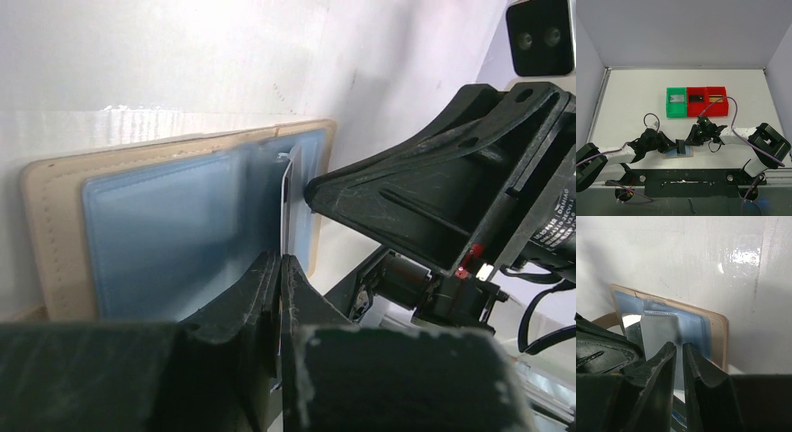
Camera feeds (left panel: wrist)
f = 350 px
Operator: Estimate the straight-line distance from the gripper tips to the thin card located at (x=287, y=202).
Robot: The fingertips are 3.1 cm from the thin card located at (x=287, y=202).
